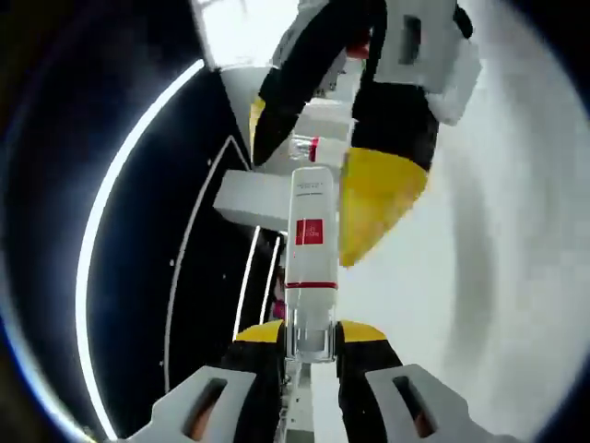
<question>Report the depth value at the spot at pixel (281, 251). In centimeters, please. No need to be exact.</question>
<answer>I'd say 566 cm.</answer>
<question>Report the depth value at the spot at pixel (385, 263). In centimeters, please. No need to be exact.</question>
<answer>I'd say 25 cm.</answer>
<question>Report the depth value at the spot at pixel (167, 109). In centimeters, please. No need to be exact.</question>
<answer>I'd say 157 cm.</answer>
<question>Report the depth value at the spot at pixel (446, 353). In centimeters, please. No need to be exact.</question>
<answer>I'd say 8 cm.</answer>
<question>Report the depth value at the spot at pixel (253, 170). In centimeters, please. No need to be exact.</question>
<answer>I'd say 402 cm.</answer>
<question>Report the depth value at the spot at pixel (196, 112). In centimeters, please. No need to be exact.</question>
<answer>I'd say 205 cm.</answer>
